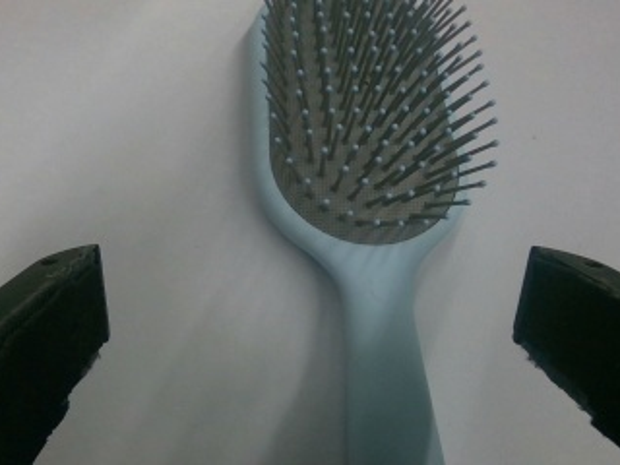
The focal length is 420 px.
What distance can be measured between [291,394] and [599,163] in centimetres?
15.0

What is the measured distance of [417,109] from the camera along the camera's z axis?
14.0 cm

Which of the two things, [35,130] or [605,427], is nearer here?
[605,427]

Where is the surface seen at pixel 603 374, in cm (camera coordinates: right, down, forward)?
(5.0, 2.4, 7.6)

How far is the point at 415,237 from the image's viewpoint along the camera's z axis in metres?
0.132

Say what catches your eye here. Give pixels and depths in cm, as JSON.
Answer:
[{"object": "pale blue hairbrush", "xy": [380, 340], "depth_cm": 12.2}]

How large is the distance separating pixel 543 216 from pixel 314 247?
0.093 meters

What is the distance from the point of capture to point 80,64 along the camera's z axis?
15.6 cm

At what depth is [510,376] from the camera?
142 mm

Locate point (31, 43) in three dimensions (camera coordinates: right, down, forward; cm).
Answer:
(-11.0, -7.5, 15.6)

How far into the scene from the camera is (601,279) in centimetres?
7.7

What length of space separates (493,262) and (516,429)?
5.4 centimetres

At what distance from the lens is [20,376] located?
57 mm

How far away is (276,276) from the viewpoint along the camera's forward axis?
141mm

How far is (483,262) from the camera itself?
0.504 ft

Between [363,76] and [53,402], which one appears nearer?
[53,402]

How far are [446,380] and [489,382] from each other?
14 mm

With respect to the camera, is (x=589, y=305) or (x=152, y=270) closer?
(x=589, y=305)
